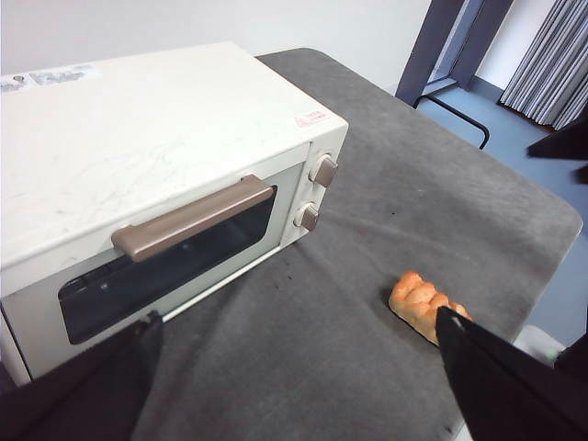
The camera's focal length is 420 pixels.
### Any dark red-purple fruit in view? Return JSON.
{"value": false}

### bread visible? Return JSON.
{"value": true}

